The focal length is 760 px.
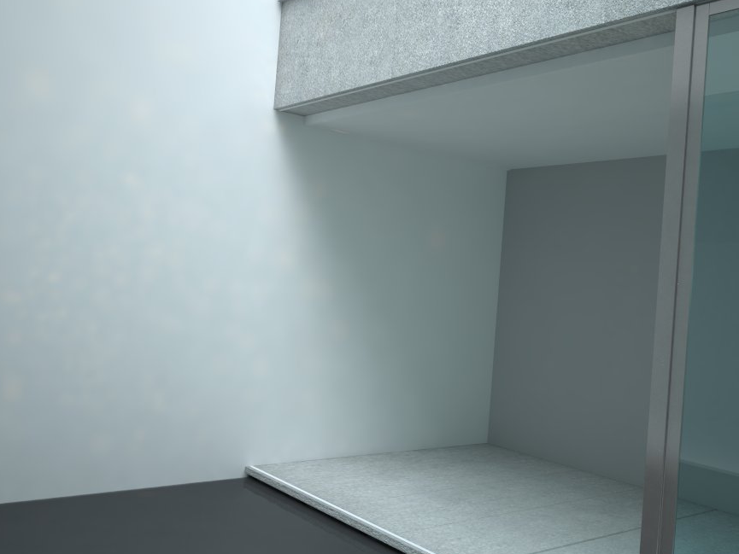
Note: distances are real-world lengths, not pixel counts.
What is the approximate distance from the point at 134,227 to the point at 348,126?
139 centimetres

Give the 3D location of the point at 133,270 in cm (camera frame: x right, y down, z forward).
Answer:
(-121, -4, 384)

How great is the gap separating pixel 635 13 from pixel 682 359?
1145mm

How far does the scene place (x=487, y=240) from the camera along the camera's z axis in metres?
5.47

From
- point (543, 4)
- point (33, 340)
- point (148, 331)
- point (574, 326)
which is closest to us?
point (543, 4)

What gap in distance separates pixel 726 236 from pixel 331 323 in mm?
2723

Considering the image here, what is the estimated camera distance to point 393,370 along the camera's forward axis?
4964 millimetres

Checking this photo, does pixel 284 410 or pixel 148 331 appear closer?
pixel 148 331

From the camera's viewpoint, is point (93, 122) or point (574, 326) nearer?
point (93, 122)

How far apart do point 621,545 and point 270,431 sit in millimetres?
1971

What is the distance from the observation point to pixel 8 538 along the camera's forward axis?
307 cm

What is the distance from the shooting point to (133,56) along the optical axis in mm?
3791

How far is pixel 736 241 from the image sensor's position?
225 centimetres

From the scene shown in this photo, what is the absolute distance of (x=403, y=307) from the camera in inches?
197

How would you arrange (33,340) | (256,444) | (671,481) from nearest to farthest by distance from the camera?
(671,481) < (33,340) < (256,444)

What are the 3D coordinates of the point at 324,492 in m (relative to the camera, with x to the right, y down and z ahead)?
(-0.23, 1.11, 3.90)

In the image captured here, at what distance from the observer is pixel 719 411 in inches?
88.8

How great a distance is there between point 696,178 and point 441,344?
302cm

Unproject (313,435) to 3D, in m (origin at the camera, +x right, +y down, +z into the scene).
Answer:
(-0.34, 0.96, 4.59)

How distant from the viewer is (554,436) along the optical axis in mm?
5098

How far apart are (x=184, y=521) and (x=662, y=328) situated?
2264 mm

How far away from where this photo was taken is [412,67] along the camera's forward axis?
3.39m

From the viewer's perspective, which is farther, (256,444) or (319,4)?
(256,444)
